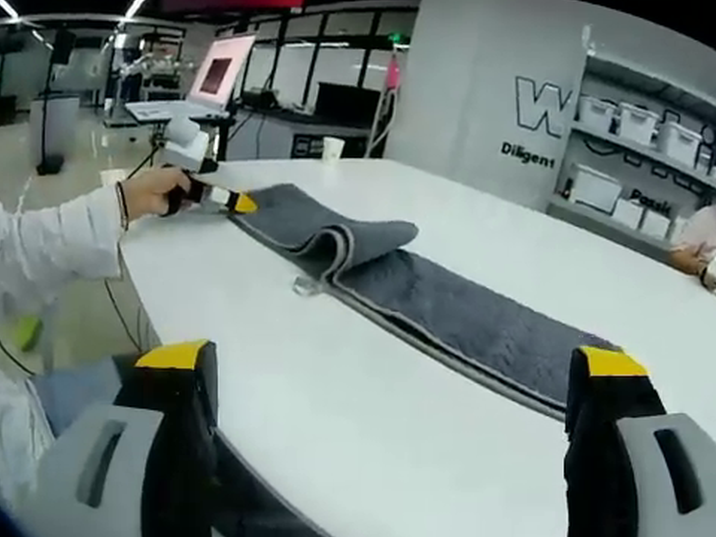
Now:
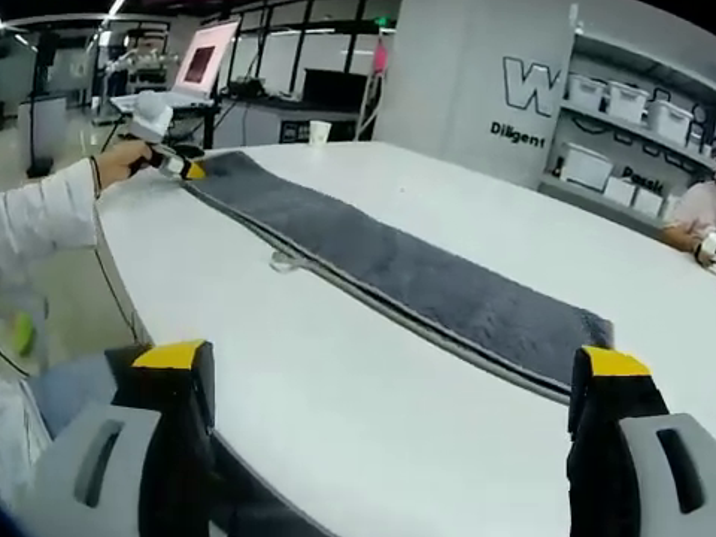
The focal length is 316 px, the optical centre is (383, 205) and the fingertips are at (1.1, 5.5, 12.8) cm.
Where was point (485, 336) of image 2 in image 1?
[505, 364]
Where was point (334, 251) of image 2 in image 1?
[357, 276]
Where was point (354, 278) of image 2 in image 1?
[376, 304]
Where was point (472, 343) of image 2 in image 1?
[491, 370]
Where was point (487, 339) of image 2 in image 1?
[506, 367]
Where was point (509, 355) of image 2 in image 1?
[526, 382]
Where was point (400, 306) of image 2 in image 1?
[423, 333]
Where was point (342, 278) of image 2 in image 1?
[364, 304]
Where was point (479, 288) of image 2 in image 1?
[496, 315]
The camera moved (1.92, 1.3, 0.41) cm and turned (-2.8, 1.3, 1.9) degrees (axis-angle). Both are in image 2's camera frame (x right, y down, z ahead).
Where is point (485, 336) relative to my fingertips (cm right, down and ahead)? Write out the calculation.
Same point in image 1: (505, 364)
Lens distortion: too large to triangulate
Depth by eye: about 28.5 cm
Right of the camera: about 10.2 cm
Down from the camera: about 13.0 cm
From the fingertips = (right, down, depth) - fingertips = (10.2, 13.0, 28.5) - (1.1, 5.5, 12.8) = (9.1, 7.5, 15.7) cm
Between the fingers? no
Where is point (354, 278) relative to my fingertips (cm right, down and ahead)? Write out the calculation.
Same point in image 1: (376, 304)
Lens distortion: small
With the camera's turn undone = (376, 304) rotated by (2.8, -1.3, -1.9) degrees = (372, 288)
Disparity in x = 372 - 354 = 18 px
Pixels from centre = 372 - 383 = -11 px
Depth = (focal length * move right - pixels from centre * move ahead) / disparity = (316 * 1.92 - (-11) * 0.41) / 18 = (606.72 - (-4.51)) / 18 = 611.23 / 18 = 34.0 cm
Right of the camera = (x - centre x) * depth / focal length = (354 - 383) * 34.0 / 316 = -3.1 cm
Down from the camera = (y - centre y) * depth / focal length = (278 - 205) * 34.0 / 316 = 7.9 cm
From the fingertips = (right, down, depth) - fingertips = (-3.1, 7.9, 34.0) - (1.1, 5.5, 12.8) = (-4.2, 2.4, 21.2) cm
Between the fingers? no
